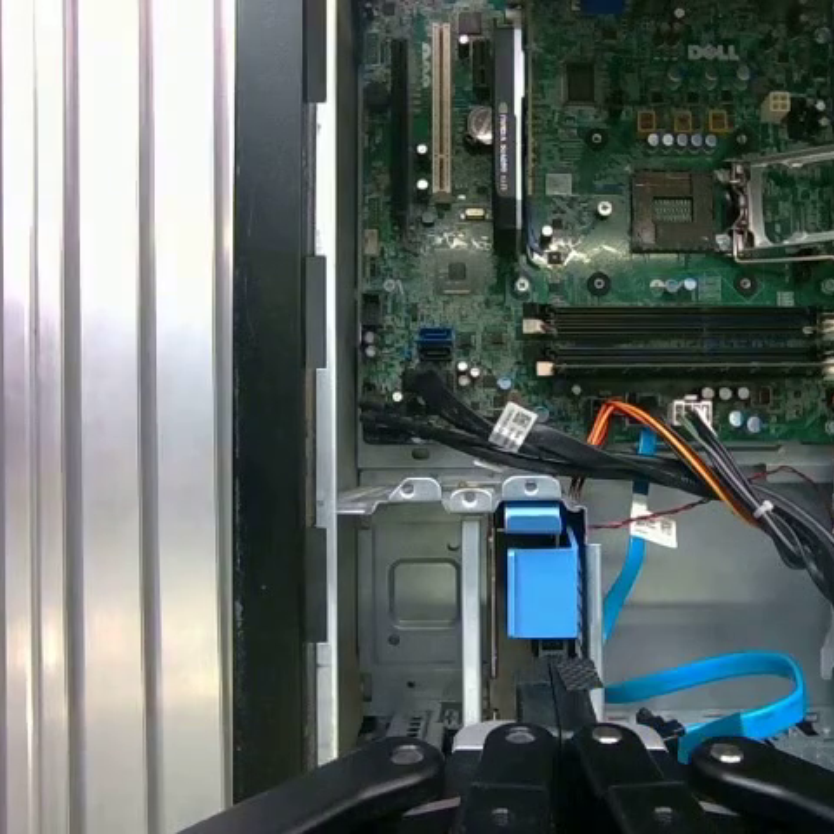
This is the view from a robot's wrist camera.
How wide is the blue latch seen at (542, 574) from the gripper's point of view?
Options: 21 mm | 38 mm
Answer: 21 mm
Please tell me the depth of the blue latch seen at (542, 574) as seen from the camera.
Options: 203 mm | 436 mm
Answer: 203 mm
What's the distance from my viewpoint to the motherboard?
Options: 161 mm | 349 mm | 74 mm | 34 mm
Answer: 349 mm
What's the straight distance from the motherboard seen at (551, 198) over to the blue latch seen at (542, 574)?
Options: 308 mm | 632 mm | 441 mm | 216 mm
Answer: 216 mm
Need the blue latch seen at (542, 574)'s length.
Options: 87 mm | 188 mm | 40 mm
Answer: 40 mm
